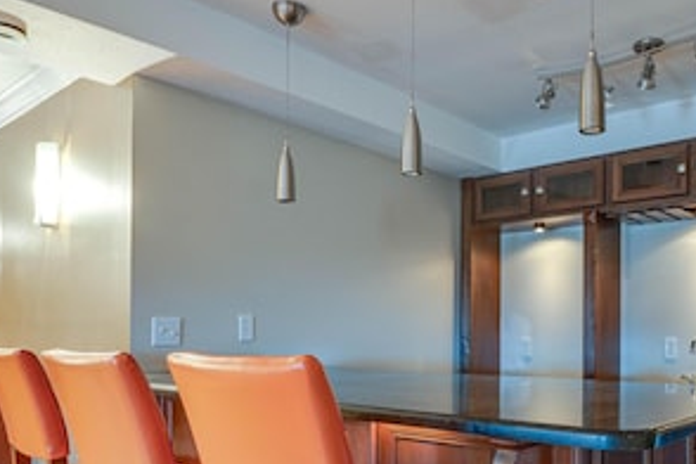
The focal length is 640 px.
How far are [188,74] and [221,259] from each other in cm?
75

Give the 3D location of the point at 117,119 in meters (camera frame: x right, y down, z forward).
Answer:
(-0.90, -0.43, 2.93)

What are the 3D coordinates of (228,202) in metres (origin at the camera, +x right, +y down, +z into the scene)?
(-0.50, -0.11, 3.04)

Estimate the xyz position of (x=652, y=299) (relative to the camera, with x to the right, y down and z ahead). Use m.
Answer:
(1.75, 0.38, 3.45)

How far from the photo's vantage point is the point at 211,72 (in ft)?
9.12

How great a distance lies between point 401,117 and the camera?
11.3 feet

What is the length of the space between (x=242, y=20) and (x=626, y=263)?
2.39 metres

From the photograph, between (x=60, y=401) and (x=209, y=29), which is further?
(x=209, y=29)

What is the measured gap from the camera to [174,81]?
9.53ft

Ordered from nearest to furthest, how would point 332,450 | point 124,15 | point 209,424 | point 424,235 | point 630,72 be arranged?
1. point 332,450
2. point 209,424
3. point 124,15
4. point 630,72
5. point 424,235

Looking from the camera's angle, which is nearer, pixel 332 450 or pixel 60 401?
pixel 332 450

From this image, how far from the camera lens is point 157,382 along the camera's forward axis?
2174mm

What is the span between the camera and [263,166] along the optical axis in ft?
10.5

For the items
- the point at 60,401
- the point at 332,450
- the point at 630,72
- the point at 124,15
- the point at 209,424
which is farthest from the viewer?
the point at 630,72

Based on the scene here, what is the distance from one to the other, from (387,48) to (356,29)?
21 cm

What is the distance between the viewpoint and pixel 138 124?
2.83 meters

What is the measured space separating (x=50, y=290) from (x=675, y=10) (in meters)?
2.99

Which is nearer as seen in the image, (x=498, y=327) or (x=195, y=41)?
(x=195, y=41)

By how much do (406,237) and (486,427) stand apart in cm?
274

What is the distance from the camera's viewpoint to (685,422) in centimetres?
102

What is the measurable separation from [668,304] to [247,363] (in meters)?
3.04

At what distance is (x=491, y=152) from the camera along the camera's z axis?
4.03 m

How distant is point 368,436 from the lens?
1697 mm
